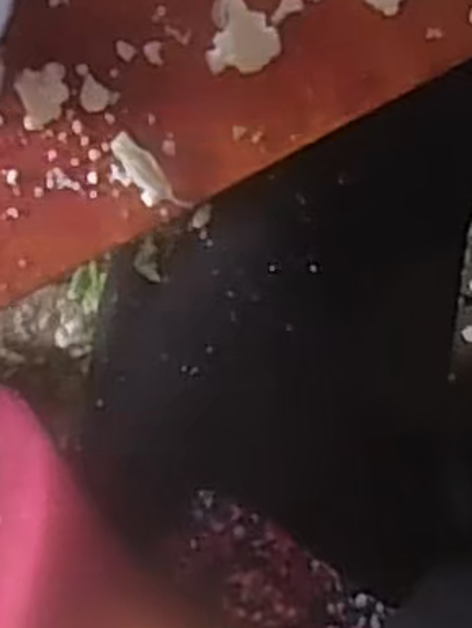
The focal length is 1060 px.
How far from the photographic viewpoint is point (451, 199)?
1.354 ft

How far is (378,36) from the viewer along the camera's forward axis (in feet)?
1.040

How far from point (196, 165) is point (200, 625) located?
0.462 ft

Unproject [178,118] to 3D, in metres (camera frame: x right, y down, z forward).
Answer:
(-0.018, -0.061, 0.327)

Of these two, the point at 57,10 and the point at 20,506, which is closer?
the point at 57,10

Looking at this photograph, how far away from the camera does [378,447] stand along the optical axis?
38.4 centimetres

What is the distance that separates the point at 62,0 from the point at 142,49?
30 mm

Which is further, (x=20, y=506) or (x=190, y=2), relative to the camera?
(x=20, y=506)

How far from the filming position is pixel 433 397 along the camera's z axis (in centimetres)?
39.7

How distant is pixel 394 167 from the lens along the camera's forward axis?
407 millimetres

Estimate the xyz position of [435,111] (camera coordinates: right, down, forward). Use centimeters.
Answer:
(7.7, -7.9, 41.1)

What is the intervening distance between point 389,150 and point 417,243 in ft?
0.122

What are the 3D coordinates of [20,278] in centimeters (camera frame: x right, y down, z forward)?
(-7.0, -1.2, 33.8)

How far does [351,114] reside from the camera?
321 mm

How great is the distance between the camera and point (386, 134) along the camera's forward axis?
40.6 centimetres

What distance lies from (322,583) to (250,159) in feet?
0.435

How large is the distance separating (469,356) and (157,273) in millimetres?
129

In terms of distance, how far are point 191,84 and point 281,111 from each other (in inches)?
1.16

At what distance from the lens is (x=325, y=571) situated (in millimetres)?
335

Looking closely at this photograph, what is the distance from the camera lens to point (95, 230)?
1.092ft
